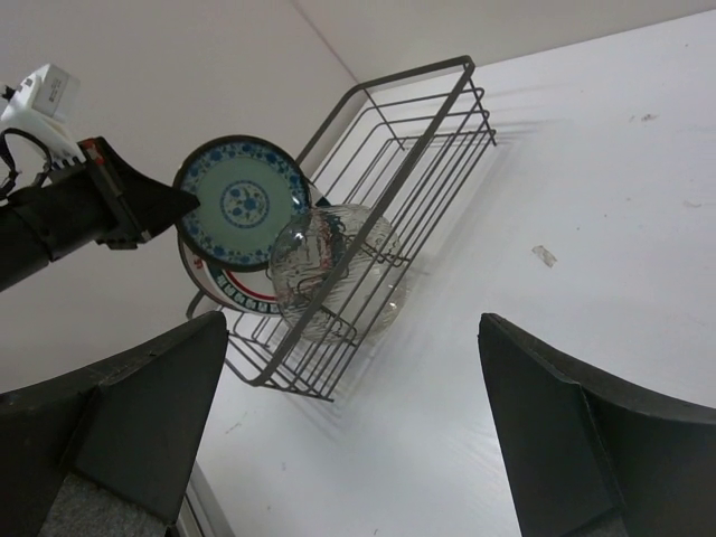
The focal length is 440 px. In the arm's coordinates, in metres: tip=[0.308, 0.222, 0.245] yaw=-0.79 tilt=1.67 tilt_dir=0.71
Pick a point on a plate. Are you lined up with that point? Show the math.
Plate: at (250, 187)
Going straight down, the gripper lands at: (587, 508)
Gap right in the image ≈ -0.199 m
Gap up in the image ≈ 0.322 m
Image right, in the arm's axes = (cos(yaw), sin(yaw)) = (cos(-0.79), sin(-0.79)) = (0.704, -0.710)
Image up, in the arm's axes = (-sin(yaw), cos(yaw)) = (0.710, 0.704)
Move = gap right · image right + gap up · image up = -0.199 · (0.704, -0.710) + 0.322 · (0.710, 0.704) = (0.089, 0.368) m
Goal = tip + move = (0.308, 0.222) + (0.089, 0.368) = (0.397, 0.590) m
Length of the move = √(0.089² + 0.368²) = 0.379 m
Lined up (within 0.02 m)? 0.379 ≥ 0.02, so no
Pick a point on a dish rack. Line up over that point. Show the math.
Dish rack: at (404, 178)
Going straight down, the gripper lands at: (587, 508)
Gap right in the image ≈ -0.039 m
Gap up in the image ≈ 0.270 m
Image right, in the arm's axes = (cos(yaw), sin(yaw)) = (cos(-0.79), sin(-0.79)) = (0.704, -0.710)
Image up, in the arm's axes = (-sin(yaw), cos(yaw)) = (0.710, 0.704)
Move = gap right · image right + gap up · image up = -0.039 · (0.704, -0.710) + 0.270 · (0.710, 0.704) = (0.164, 0.218) m
Goal = tip + move = (0.308, 0.222) + (0.164, 0.218) = (0.472, 0.440) m
Length of the move = √(0.164² + 0.218²) = 0.273 m
Lined up already (within 0.02 m)? 0.273 ≥ 0.02, so no
